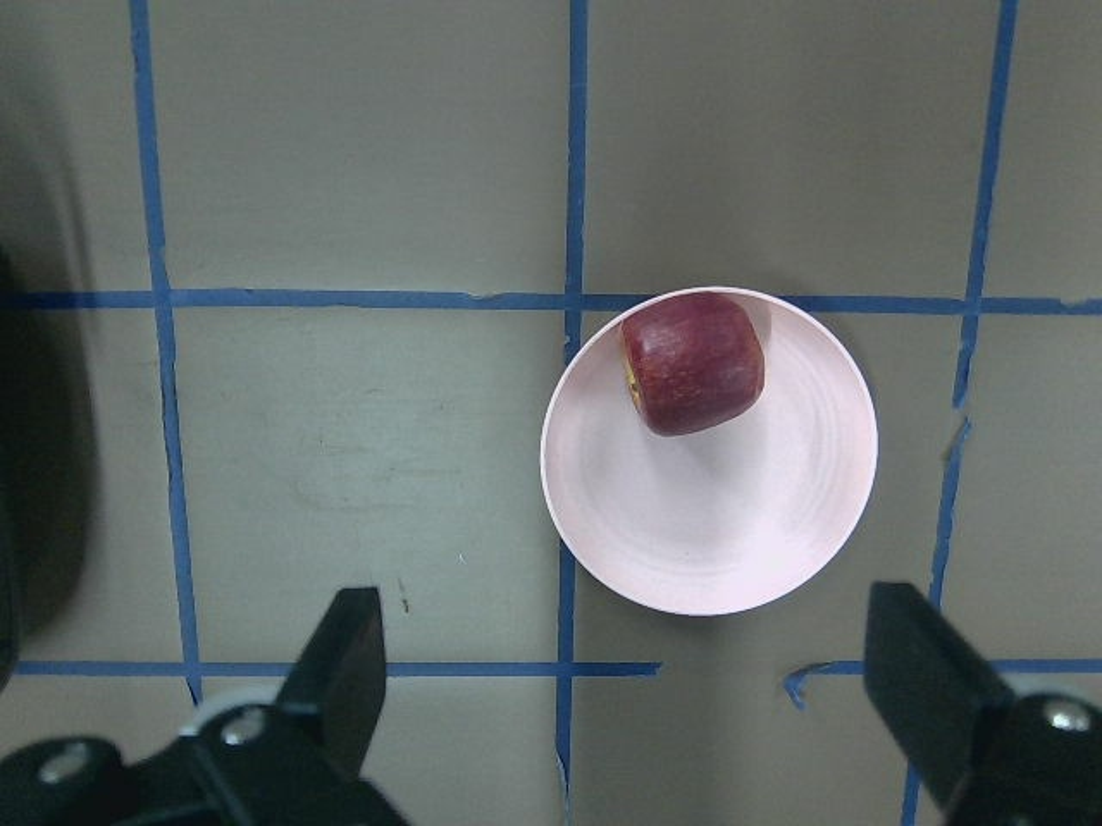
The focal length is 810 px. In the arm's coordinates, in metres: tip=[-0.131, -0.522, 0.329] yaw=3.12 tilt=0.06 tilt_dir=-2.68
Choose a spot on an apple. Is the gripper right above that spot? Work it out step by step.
Apple: pixel (694, 360)
Where the gripper would land: (571, 382)
Offset right in the image ≈ 0.061 m
Offset up in the image ≈ 0.017 m
Image right, in the arm's axes = (cos(yaw), sin(yaw)) = (cos(3.12), sin(3.12)) = (-1.000, 0.022)
Image up, in the arm's axes = (-sin(yaw), cos(yaw)) = (-0.022, -1.000)
Move = offset right × image right + offset up × image up = 0.061 × (-1.000, 0.022) + 0.017 × (-0.022, -1.000) = (-0.061, -0.016) m
Goal = tip + move = (-0.131, -0.522) + (-0.061, -0.016) = (-0.192, -0.538) m
Distance to move = √((-0.061)² + (-0.016)²) = 0.063 m
Lined up (within 0.02 m)? 0.063 ≥ 0.02, so no
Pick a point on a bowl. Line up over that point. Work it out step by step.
Bowl: pixel (706, 523)
Where the gripper would land: (571, 382)
Offset right in the image ≈ 0.083 m
Offset up in the image ≈ -0.095 m
Image right, in the arm's axes = (cos(yaw), sin(yaw)) = (cos(3.12), sin(3.12)) = (-1.000, 0.022)
Image up, in the arm's axes = (-sin(yaw), cos(yaw)) = (-0.022, -1.000)
Move = offset right × image right + offset up × image up = 0.083 × (-1.000, 0.022) + (-0.095) × (-0.022, -1.000) = (-0.081, 0.097) m
Goal = tip + move = (-0.131, -0.522) + (-0.081, 0.097) = (-0.212, -0.425) m
Distance to move = √((-0.081)² + 0.097²) = 0.126 m
Lined up to begin with (within 0.02 m)? 0.126 ≥ 0.02, so no
